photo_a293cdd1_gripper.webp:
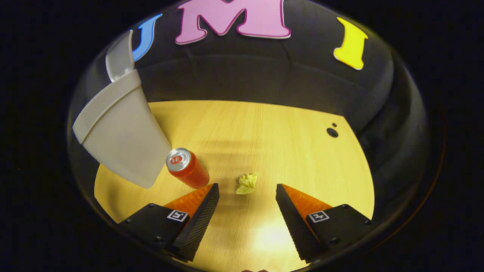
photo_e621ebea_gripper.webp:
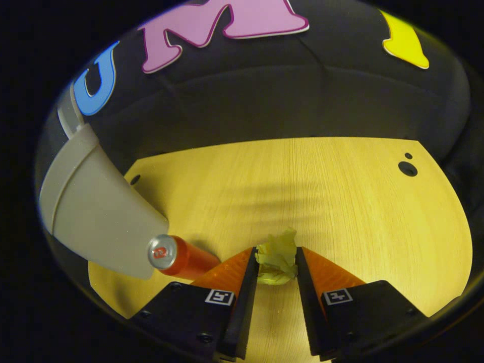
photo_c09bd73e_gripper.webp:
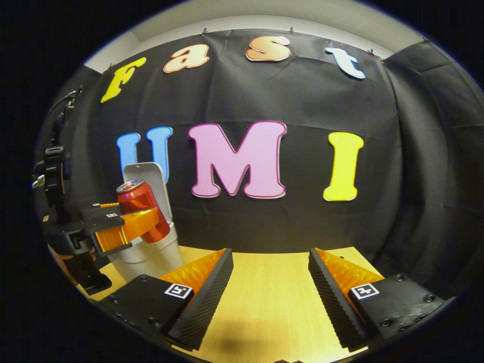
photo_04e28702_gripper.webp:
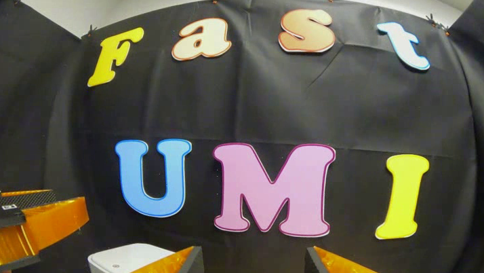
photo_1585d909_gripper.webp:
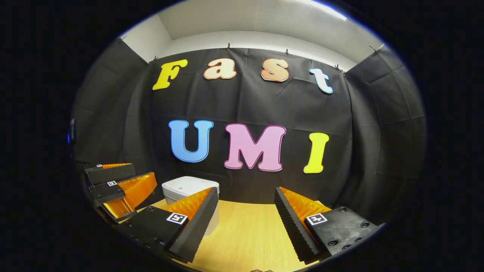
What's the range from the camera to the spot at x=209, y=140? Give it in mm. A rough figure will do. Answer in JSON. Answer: {"value_mm": 767}
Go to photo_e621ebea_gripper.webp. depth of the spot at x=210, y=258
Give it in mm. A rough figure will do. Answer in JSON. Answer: {"value_mm": 202}
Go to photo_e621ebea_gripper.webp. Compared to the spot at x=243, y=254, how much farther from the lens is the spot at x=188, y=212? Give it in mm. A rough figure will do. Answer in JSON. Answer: {"value_mm": 191}
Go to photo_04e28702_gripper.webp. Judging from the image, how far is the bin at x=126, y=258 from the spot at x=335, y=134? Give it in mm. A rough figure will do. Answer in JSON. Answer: {"value_mm": 705}
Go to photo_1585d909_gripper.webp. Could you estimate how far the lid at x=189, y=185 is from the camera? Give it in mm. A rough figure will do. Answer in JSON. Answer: {"value_mm": 459}
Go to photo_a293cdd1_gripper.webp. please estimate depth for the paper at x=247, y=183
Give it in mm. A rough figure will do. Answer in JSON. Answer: {"value_mm": 256}
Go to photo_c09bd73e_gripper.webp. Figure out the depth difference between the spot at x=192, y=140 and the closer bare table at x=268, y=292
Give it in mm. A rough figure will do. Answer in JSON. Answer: {"value_mm": 178}
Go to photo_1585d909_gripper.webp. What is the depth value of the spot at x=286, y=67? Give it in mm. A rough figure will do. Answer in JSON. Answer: {"value_mm": 723}
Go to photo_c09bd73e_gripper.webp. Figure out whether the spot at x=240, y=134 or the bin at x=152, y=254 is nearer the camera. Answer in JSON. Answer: {"value": "bin at x=152, y=254"}
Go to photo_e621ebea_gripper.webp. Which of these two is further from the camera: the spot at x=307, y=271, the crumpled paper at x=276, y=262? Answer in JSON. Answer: {"value": "crumpled paper at x=276, y=262"}
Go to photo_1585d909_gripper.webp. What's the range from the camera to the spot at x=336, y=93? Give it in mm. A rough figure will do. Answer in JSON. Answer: {"value_mm": 698}
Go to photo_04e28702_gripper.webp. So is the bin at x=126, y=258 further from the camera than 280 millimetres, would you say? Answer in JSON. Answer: {"value": true}
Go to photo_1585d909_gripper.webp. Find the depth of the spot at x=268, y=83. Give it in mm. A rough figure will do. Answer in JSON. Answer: {"value_mm": 730}
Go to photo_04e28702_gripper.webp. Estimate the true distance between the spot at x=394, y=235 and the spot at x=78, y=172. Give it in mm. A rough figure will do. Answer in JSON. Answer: {"value_mm": 1350}
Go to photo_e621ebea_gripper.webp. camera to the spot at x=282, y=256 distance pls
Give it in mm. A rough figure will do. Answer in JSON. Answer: {"value_mm": 122}
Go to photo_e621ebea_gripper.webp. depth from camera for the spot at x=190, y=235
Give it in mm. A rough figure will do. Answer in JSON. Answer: {"value_mm": 281}
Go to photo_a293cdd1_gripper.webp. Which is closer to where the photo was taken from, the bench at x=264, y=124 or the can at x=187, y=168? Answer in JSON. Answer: {"value": "can"}
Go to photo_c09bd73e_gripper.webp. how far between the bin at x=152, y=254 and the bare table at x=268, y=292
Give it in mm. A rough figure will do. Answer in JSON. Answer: {"value_mm": 410}
